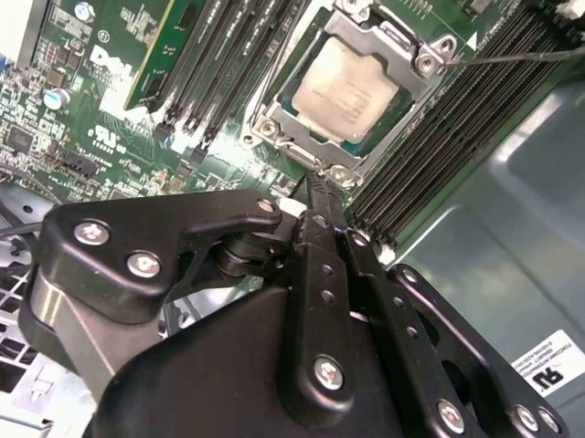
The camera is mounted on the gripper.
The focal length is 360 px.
[request] Of point (81, 351) and point (331, 140), which one is farther from the camera?
[reply] point (331, 140)
[request] Measure the straight-line distance from point (81, 351) to point (141, 106).
[reply] approx. 0.130 m
[request] distance camera point (141, 106)
[reply] approx. 0.166 m
[request] Measure point (401, 156) to point (331, 140), straight line.
[reply] approx. 0.042 m
[request] Tell me how far into the scene point (60, 216) sits, measured from the camera.
[reply] approx. 0.069 m
[request] Estimate how far from the lens point (69, 248) is.
[reply] approx. 0.063 m
[request] I'm checking: point (401, 156) further than 0.08 m from the camera?
[reply] yes
[request] Is point (91, 126) nearer than 0.1 m to the camera or not?
[reply] no
